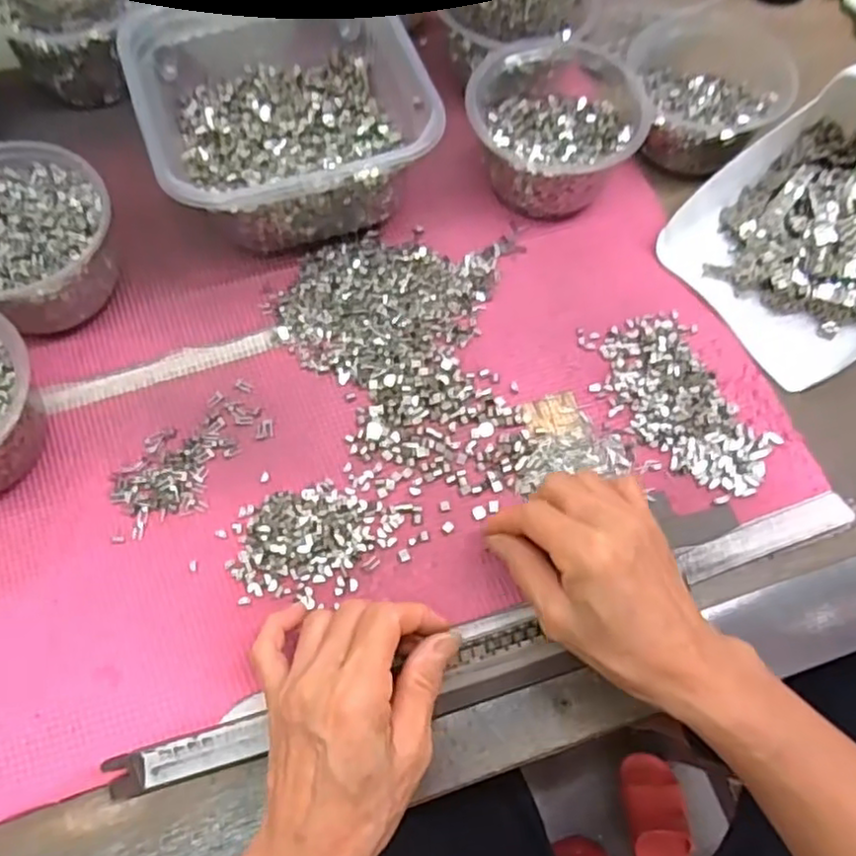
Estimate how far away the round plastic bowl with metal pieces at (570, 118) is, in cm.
46.4
